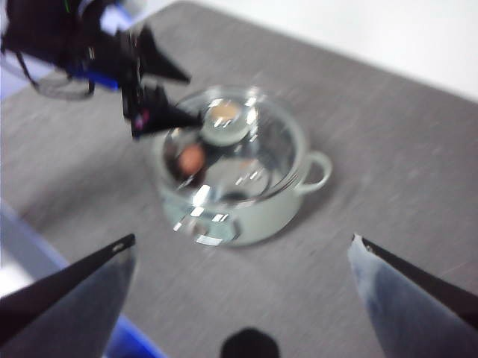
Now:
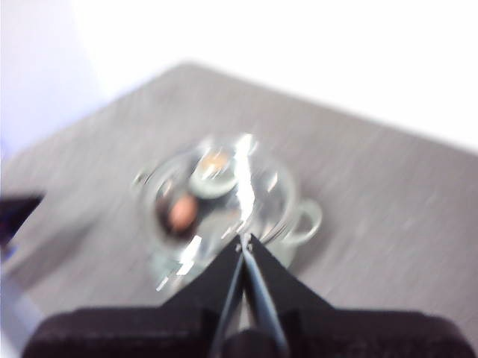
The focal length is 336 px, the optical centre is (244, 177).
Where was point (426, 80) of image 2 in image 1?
[441, 25]
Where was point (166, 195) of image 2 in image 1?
[175, 142]
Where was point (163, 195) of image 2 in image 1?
[172, 142]
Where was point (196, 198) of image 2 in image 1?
[205, 145]
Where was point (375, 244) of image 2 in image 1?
[380, 192]
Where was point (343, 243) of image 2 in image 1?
[349, 191]
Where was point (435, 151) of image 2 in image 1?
[443, 100]
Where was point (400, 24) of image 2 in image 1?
out of view
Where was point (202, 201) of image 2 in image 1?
[211, 148]
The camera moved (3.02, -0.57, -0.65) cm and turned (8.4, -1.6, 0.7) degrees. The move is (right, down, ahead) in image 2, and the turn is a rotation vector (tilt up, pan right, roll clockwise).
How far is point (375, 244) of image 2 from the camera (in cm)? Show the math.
Same point in image 1: (380, 192)
Lens distortion: small
With the camera's turn undone = (380, 192) rotated by (-8.4, 1.6, -0.7) degrees = (394, 241)
Disparity in x = 394 − 375 = 19 px
Pixels from centre = 394 − 244 = 150 px
Depth = (focal length × move right − pixels from centre × move ahead) / disparity = (336 × 3.02 − 150 × (-0.65)) / 19 = (1014.72 − (-97.5)) / 19 = 1112.22 / 19 = 58.5 cm
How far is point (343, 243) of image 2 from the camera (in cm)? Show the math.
Same point in image 1: (349, 191)
Lens distortion: small
With the camera's turn undone = (349, 191) rotated by (-8.4, 1.6, -0.7) degrees = (362, 240)
Disparity in x = 362 − 343 = 19 px
Pixels from centre = 362 − 244 = 118 px
Depth = (focal length × move right − pixels from centre × move ahead) / disparity = (336 × 3.02 − 118 × (-0.65)) / 19 = (1014.72 − (-76.7)) / 19 = 1091.42 / 19 = 57.4 cm
